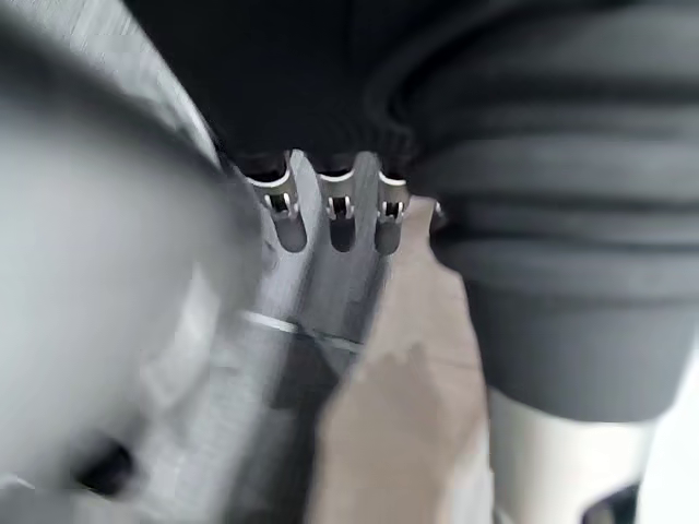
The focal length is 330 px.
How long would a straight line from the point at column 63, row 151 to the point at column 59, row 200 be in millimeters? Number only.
17
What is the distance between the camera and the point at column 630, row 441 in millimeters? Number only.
68
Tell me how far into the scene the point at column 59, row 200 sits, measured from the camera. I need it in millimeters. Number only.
117
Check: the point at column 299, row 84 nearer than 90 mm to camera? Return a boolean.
True
